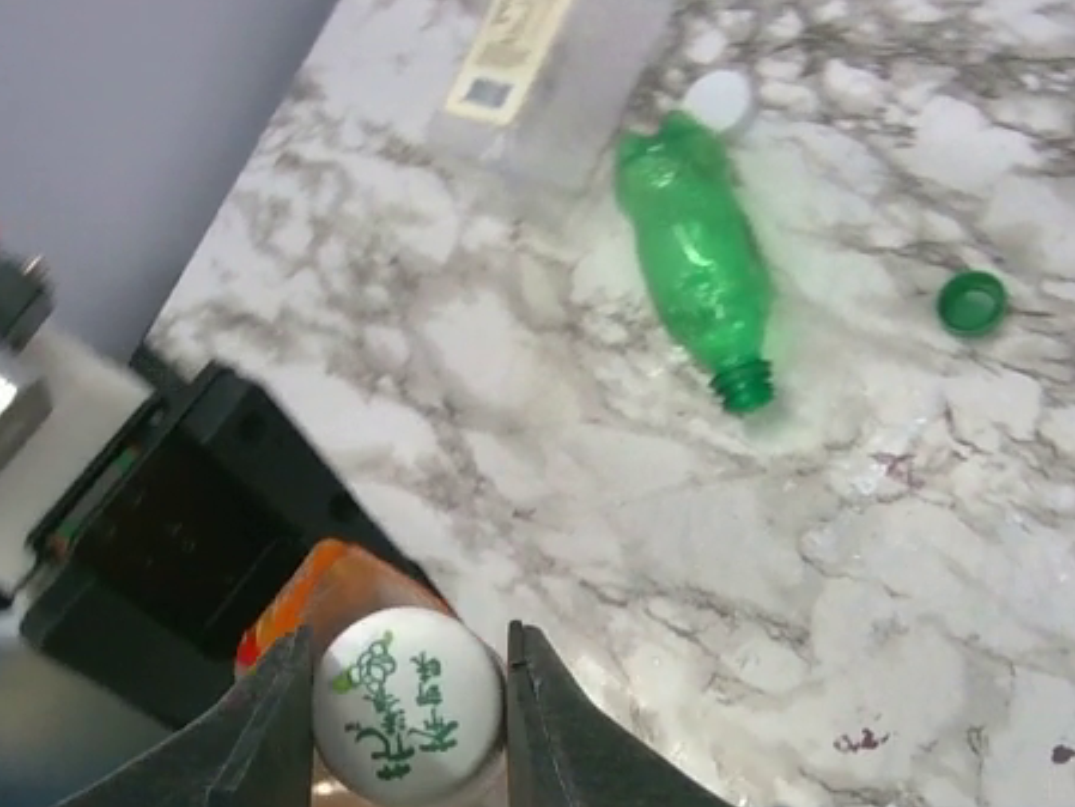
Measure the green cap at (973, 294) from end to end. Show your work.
Physical size ≈ 3.0 cm
Edges: (973, 271), (973, 336)
Size in the image = 336 - 271 = 65 px
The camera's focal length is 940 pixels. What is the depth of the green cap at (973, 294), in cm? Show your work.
Distance = focal length × physical size / size in the image = 940 × 3.0 / 65 = 43.4 cm
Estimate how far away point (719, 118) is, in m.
0.519
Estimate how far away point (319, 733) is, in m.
0.112
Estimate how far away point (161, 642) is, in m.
0.224
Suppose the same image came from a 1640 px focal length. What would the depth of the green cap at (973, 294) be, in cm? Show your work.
Distance = focal length × physical size / size in the image = 1640 × 3.0 / 65 = 75.7 cm
